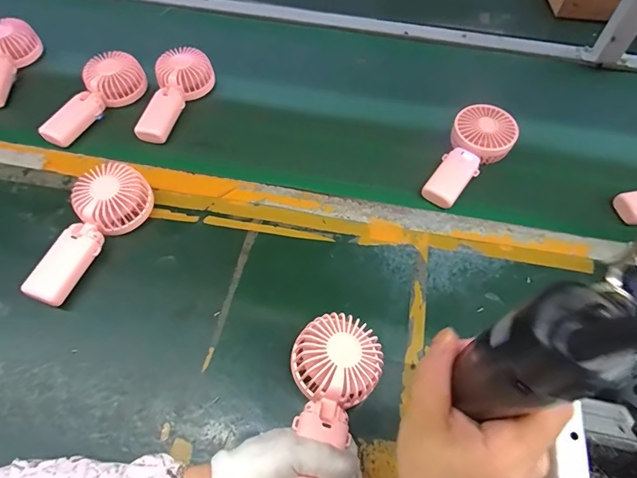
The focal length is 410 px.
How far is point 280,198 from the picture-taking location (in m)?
0.549

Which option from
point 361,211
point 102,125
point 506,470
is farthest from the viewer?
point 102,125

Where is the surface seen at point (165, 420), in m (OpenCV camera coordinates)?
(-0.149, 0.177, 0.398)

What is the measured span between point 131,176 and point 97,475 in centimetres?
32.8

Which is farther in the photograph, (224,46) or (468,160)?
(224,46)

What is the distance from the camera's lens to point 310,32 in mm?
755

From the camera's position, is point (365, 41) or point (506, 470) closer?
point (506, 470)

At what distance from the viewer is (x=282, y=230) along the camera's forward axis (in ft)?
1.711

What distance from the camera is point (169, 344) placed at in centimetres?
43.9

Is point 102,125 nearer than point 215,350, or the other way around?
point 215,350

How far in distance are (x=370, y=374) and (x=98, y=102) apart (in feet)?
1.828

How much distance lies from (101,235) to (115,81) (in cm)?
27.7

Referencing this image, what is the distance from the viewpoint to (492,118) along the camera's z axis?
0.588m

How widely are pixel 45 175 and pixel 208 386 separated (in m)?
0.376

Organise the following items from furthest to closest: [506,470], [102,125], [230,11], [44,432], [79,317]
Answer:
[230,11], [102,125], [79,317], [44,432], [506,470]

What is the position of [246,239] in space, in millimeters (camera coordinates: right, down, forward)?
(-90, 1, 512)

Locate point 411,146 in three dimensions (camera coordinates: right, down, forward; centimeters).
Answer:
(14.1, -14.1, 62.1)

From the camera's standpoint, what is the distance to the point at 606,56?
2.364 ft

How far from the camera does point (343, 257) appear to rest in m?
0.506

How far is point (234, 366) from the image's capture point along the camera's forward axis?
43.1 cm

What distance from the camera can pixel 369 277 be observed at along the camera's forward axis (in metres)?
0.490

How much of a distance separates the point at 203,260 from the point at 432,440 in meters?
0.346

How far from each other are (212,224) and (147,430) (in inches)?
9.54
